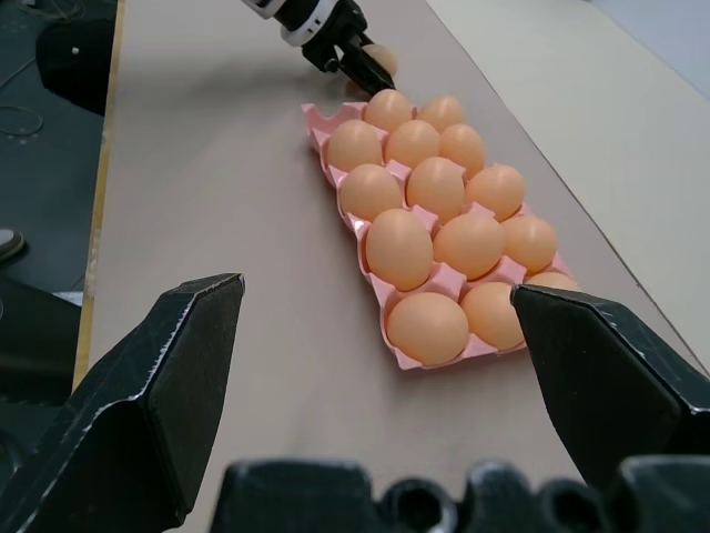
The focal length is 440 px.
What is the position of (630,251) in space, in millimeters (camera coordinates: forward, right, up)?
(361, 233, 12)

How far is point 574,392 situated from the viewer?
0.258 ft

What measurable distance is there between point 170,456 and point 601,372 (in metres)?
0.068

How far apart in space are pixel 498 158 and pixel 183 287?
0.384 metres

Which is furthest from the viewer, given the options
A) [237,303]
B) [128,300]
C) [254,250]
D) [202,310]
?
[254,250]

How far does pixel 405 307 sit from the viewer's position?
233mm

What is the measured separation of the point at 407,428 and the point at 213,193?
0.656 feet

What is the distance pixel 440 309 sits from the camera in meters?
0.226

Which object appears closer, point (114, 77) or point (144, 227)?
point (144, 227)

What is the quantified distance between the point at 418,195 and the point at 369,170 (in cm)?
3.8

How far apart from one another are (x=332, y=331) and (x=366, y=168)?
106mm

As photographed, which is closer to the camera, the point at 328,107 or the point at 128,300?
the point at 128,300

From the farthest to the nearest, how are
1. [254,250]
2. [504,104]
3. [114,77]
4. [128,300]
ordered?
1. [504,104]
2. [114,77]
3. [254,250]
4. [128,300]

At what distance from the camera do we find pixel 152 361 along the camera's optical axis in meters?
0.062

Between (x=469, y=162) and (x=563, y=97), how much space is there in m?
0.284

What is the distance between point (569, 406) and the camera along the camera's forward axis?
0.080m

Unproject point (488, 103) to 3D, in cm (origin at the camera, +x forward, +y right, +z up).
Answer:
(47.3, 15.1, 17.5)

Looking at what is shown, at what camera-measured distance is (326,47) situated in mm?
393

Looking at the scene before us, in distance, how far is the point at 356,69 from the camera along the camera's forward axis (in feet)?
1.321

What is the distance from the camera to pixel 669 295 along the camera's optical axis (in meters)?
0.335

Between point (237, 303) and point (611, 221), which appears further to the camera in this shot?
point (611, 221)

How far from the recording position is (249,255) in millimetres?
277

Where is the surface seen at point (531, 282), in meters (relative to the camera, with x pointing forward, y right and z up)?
(0.272, 0.113, -0.011)
